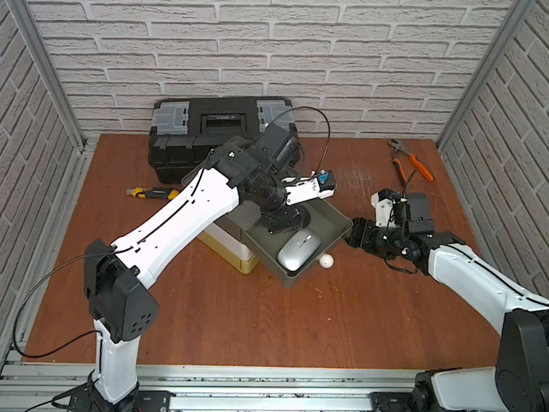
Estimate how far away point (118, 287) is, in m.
0.454
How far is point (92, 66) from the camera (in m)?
1.061
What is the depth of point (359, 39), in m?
0.995
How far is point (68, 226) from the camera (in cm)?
103.4
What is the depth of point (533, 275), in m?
0.876
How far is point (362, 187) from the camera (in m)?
1.128
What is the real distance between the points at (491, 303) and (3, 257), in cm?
96.4
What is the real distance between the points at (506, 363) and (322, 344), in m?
0.432
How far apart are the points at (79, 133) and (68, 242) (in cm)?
39.3
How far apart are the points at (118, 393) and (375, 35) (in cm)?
98.0
